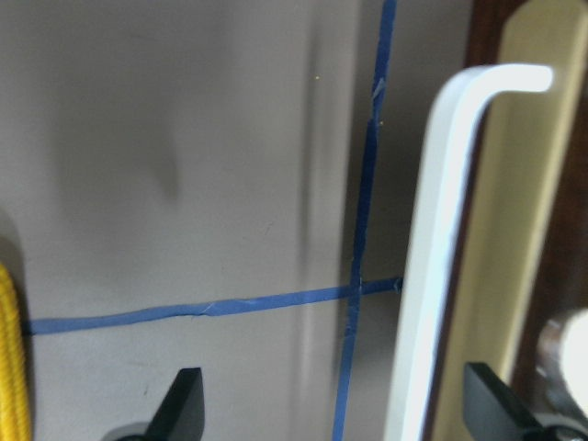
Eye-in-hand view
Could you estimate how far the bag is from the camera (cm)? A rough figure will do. no bag in this image
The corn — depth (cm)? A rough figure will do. 20
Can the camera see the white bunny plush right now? no
